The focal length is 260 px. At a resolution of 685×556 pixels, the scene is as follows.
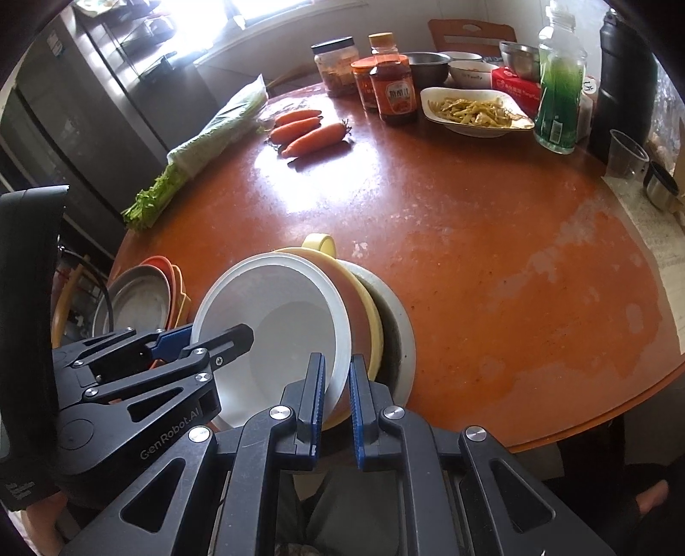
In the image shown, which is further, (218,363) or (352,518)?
(352,518)

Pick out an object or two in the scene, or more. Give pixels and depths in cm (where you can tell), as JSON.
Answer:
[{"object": "handle", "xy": [327, 245]}, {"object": "grey bowl", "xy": [399, 338], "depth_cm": 14.7}, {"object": "white bowl", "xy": [278, 325], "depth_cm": 17.3}]

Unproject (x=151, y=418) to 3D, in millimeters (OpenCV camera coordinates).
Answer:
(-64, 43, 66)

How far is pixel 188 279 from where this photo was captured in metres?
0.298

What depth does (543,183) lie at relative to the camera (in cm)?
22.1

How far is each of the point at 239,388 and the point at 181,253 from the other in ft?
0.875

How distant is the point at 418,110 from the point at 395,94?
3.23 inches

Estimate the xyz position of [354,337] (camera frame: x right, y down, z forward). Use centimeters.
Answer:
(0.8, 2.1, 12.5)

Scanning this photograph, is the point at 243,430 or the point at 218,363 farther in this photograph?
the point at 218,363

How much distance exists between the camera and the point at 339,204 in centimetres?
28.2

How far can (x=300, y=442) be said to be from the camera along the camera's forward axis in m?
0.071

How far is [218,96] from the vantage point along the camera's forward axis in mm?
1046

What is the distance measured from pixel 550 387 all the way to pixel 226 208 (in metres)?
0.430

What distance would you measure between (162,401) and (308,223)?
0.767 ft

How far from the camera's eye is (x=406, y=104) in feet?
1.006

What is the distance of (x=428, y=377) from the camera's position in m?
0.174

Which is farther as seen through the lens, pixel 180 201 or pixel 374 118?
pixel 180 201

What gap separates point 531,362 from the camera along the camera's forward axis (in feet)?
0.501
